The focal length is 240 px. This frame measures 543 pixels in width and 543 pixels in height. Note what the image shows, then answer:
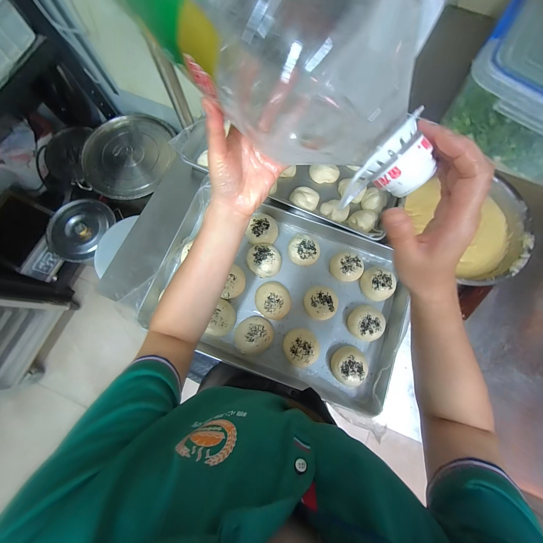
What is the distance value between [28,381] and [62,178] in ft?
3.674

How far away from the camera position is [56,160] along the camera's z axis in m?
1.221

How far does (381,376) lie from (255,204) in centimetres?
48.1

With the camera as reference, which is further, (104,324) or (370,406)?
(104,324)

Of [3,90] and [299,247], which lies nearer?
[299,247]

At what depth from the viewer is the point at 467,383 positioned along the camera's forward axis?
0.275 meters

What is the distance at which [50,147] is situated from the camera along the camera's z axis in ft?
4.126

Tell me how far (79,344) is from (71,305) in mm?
260

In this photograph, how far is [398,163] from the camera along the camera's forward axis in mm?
185

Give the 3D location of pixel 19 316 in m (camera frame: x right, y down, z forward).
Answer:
(-1.179, 0.212, 1.099)

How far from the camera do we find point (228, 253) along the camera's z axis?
321 millimetres

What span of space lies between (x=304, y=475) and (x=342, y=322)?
1.363 ft

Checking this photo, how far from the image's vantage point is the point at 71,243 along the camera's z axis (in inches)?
43.57

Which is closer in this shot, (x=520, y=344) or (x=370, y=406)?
(x=370, y=406)

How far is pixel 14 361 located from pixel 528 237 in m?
2.054

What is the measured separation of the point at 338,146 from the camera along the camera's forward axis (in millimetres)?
180

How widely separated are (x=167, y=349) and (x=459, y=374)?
37.0 centimetres

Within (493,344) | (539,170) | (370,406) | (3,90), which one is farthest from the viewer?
(3,90)

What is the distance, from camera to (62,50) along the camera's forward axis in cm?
91.4

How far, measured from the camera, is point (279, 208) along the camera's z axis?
0.649 m

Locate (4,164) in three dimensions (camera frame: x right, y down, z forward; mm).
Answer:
(-1427, -569, 1257)

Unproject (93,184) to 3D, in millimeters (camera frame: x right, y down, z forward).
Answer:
(-856, -418, 1129)

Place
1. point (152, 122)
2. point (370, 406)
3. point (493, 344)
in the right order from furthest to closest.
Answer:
point (152, 122) → point (493, 344) → point (370, 406)
